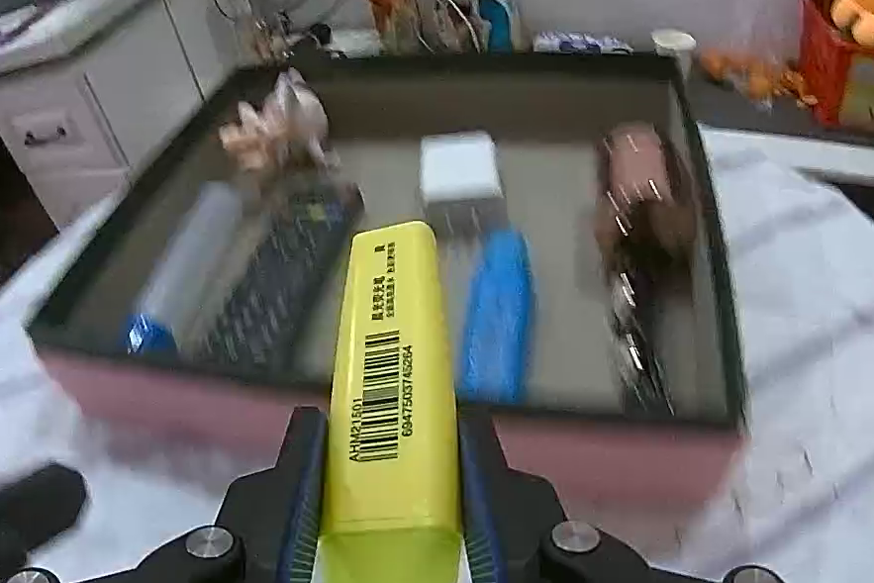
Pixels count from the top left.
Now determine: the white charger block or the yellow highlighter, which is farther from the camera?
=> the white charger block
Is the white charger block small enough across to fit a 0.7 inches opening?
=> no
